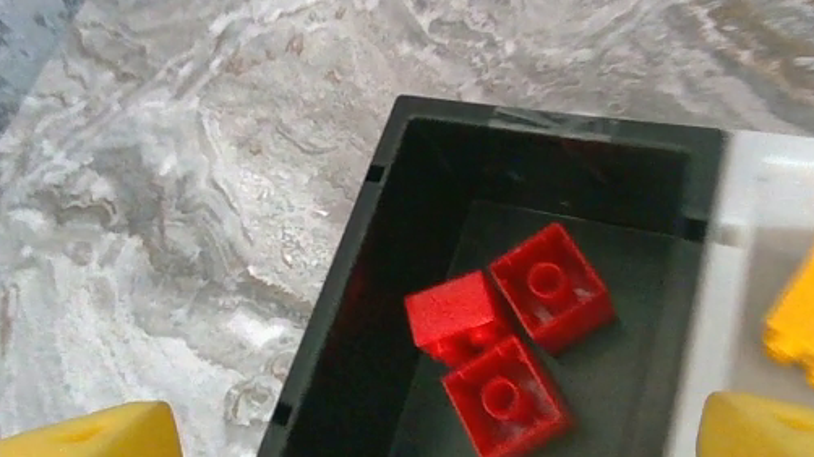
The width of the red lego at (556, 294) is 1.3 in.
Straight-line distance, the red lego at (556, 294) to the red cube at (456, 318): 1.5 in.
